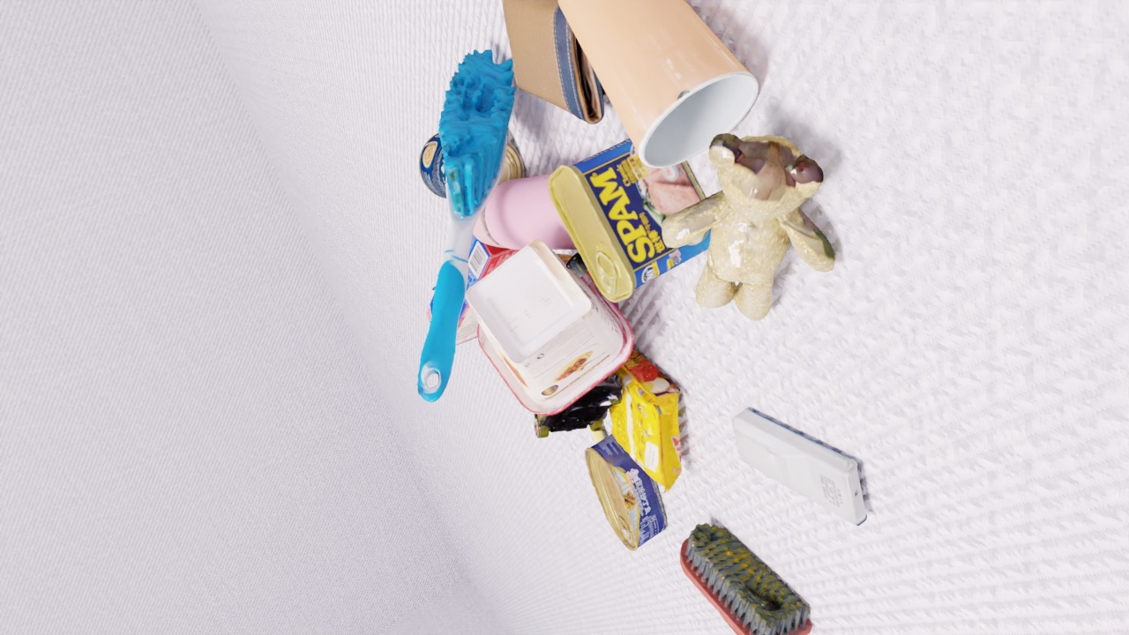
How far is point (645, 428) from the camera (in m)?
0.775
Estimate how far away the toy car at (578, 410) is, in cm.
78.6
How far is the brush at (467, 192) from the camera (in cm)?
67.9
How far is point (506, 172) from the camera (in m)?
0.805
